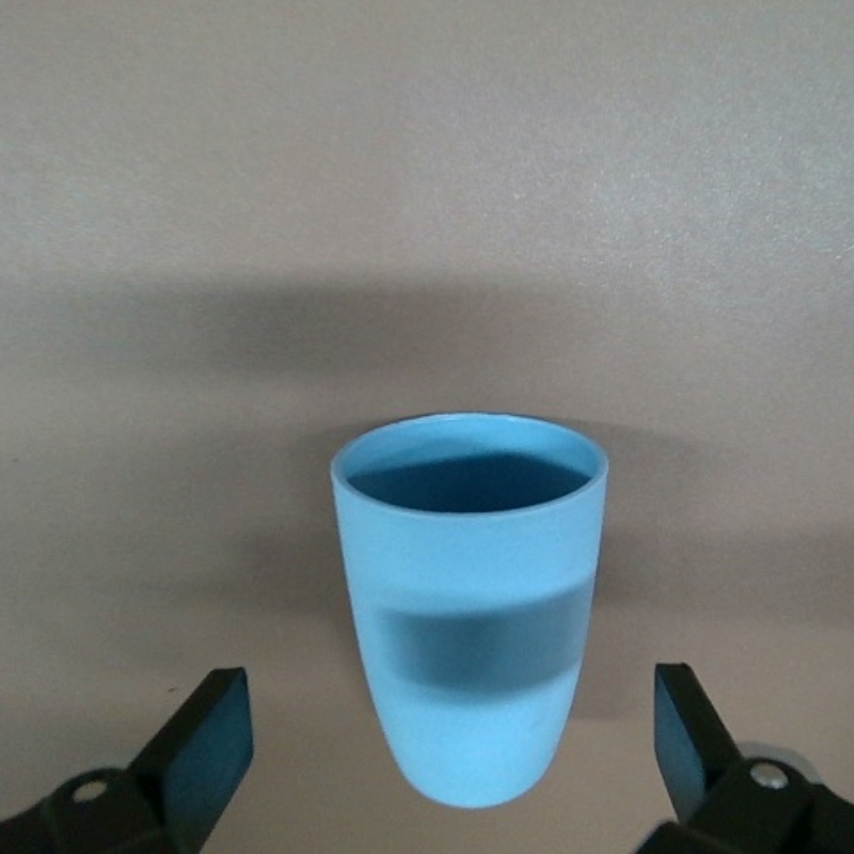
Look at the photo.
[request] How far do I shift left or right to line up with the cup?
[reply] right 6 millimetres
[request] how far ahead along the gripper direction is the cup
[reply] 15 millimetres
